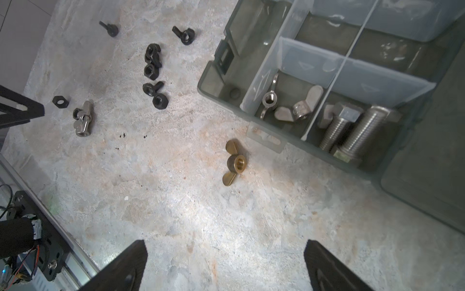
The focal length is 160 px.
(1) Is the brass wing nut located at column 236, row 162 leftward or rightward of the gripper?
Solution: right
